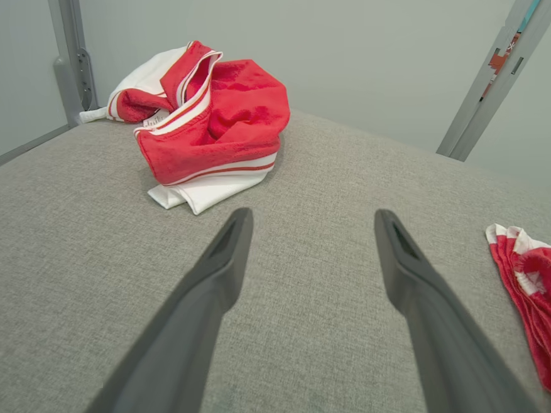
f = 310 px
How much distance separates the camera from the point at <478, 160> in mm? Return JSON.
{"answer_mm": 691}
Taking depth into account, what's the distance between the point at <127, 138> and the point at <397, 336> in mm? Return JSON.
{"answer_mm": 307}
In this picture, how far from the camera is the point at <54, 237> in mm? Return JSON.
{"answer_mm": 217}
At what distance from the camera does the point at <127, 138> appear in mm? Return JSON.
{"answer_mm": 325}
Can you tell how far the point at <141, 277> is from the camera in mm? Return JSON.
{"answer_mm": 202}
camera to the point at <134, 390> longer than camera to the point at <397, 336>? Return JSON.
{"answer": false}
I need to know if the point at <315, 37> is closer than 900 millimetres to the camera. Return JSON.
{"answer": true}
